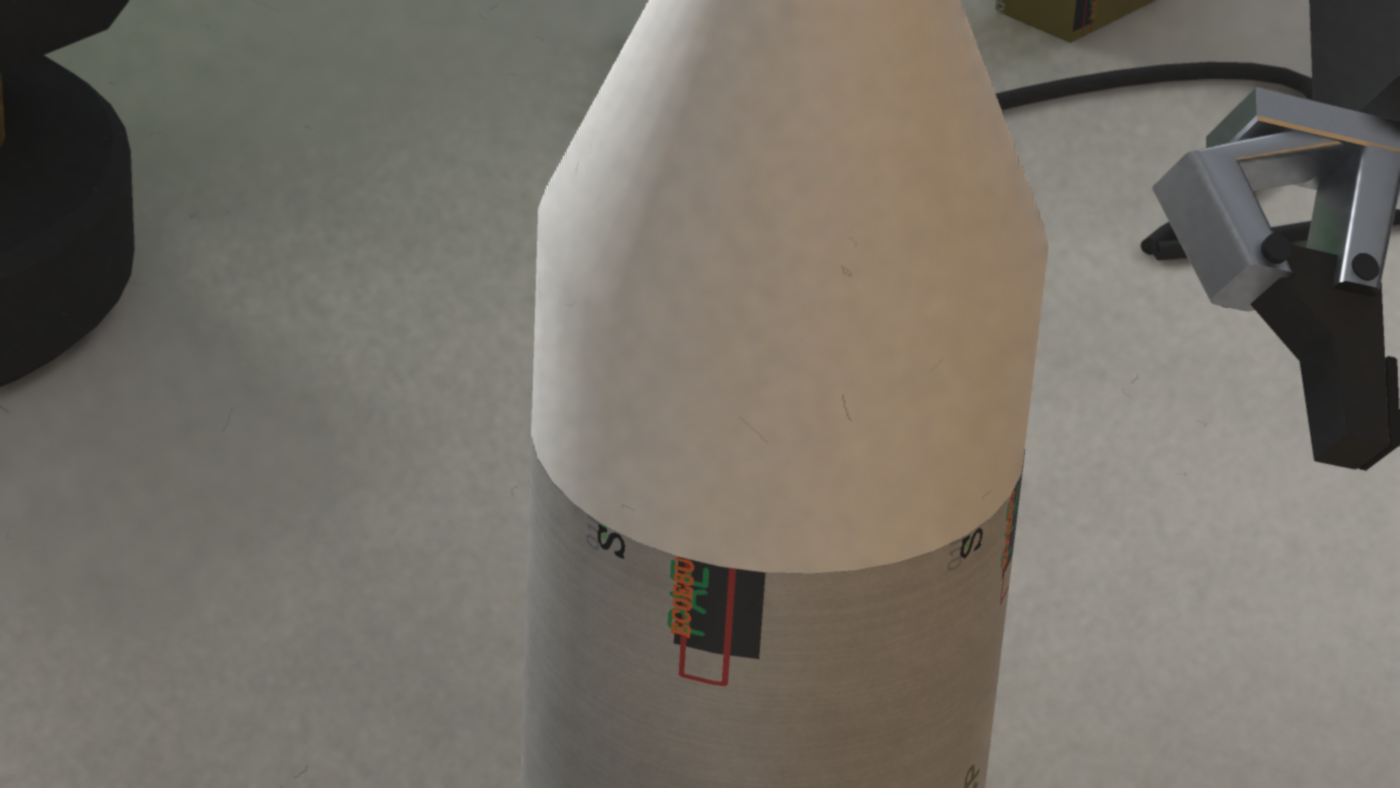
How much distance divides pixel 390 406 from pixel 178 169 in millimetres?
125

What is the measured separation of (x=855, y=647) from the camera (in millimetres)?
528

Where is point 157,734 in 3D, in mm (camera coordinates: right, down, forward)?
(-109, 69, 721)

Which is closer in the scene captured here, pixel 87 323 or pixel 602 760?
pixel 602 760

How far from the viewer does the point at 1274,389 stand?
0.854 meters

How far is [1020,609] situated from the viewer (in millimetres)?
773

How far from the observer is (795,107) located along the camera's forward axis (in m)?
0.494

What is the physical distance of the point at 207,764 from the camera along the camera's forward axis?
2.341 feet

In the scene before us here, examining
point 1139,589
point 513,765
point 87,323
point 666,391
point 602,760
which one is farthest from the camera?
point 87,323

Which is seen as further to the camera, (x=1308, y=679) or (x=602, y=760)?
(x=1308, y=679)

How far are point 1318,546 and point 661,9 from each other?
33.7cm

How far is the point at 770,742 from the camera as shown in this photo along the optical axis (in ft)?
1.757

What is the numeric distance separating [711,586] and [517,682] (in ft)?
0.740

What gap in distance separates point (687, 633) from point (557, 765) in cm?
4.4

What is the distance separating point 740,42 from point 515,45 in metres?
0.497

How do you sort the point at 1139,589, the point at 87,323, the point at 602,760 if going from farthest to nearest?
the point at 87,323 > the point at 1139,589 > the point at 602,760

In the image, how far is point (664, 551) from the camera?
52.2cm

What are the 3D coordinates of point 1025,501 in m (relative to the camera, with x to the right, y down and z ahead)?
(0.073, 0.024, 0.808)

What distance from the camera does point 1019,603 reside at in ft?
2.541

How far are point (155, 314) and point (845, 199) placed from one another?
391 mm

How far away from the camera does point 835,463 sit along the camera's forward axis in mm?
510

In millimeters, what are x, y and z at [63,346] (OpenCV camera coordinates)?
(-148, -11, 833)

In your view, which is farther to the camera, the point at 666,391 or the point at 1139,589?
the point at 1139,589
